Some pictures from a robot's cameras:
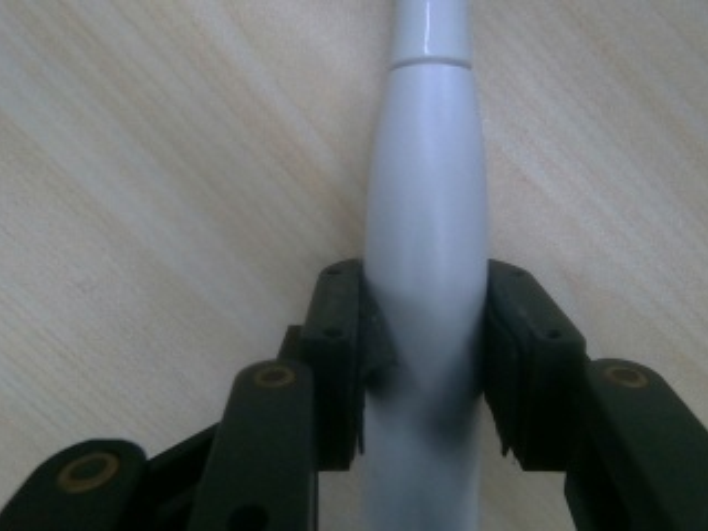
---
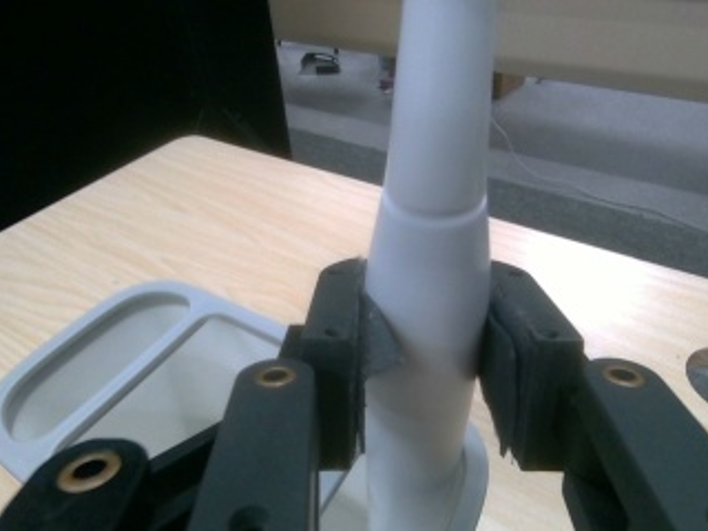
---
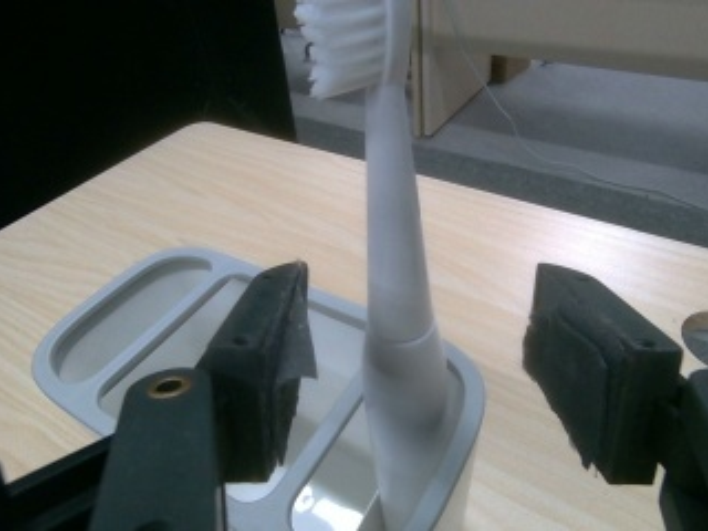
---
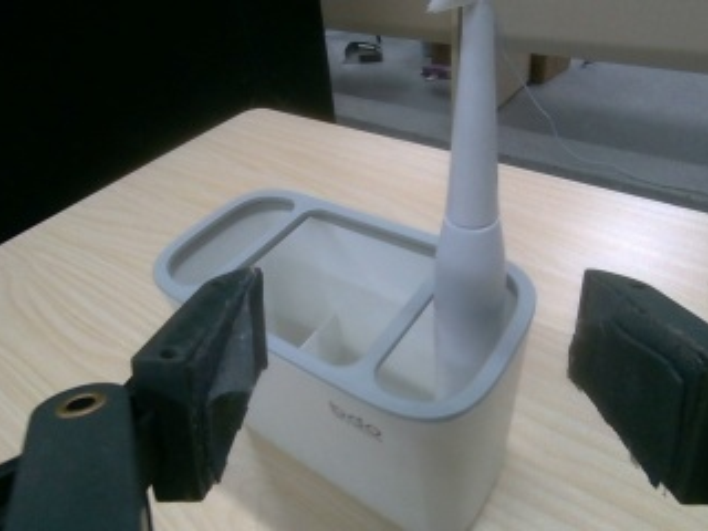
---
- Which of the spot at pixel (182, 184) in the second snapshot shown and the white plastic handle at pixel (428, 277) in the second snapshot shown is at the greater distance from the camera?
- the spot at pixel (182, 184) in the second snapshot shown
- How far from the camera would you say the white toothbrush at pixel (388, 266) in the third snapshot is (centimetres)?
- roughly 9.9 cm
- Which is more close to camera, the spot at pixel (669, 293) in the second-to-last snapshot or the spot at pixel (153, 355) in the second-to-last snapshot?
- the spot at pixel (153, 355) in the second-to-last snapshot
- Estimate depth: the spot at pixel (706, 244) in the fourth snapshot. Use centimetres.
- roughly 32.3 cm
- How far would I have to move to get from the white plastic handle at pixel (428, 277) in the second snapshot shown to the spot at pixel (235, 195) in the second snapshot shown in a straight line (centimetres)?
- roughly 38.6 cm
